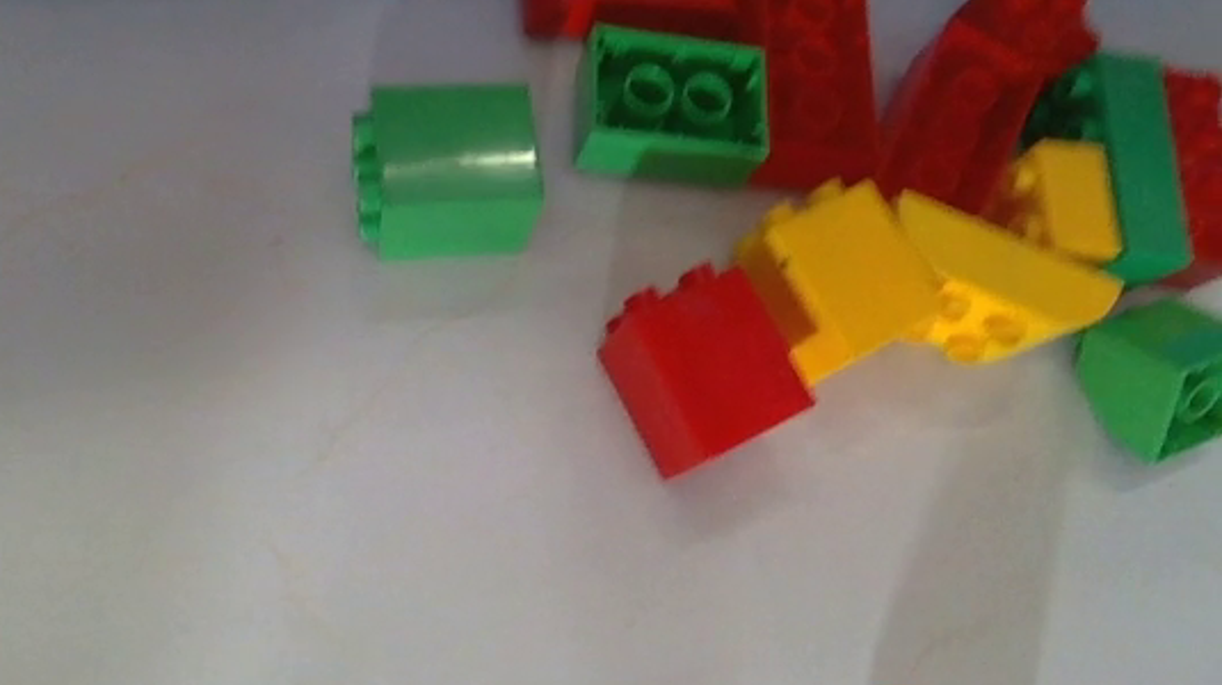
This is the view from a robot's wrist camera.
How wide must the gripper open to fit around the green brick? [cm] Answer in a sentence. The width across the green brick works out to 4.4 centimetres.
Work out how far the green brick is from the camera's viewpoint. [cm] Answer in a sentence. The green brick sits 20.8 centimetres from the camera.
